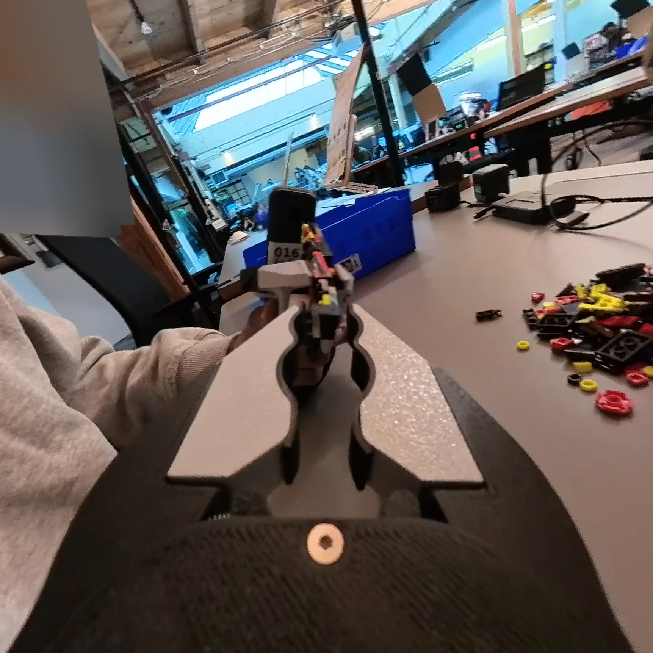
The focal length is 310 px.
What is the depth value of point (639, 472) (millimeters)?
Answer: 142 mm
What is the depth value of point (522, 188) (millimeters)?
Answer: 629 mm
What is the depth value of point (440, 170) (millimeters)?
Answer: 727 mm
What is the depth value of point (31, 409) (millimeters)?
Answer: 198 mm
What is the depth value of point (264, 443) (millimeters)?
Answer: 70 mm
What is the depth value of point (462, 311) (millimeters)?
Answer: 321 mm
